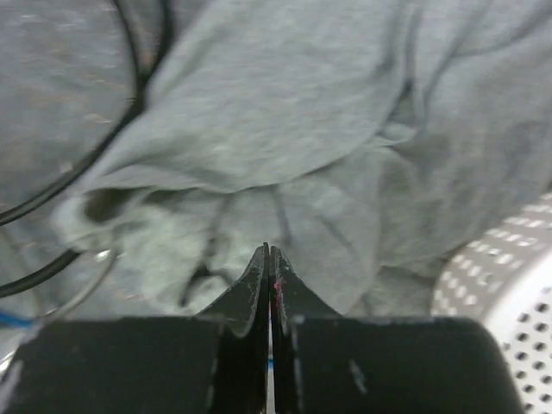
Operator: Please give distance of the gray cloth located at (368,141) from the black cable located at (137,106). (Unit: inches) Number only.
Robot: 4.9
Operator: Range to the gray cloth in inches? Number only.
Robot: 6.4
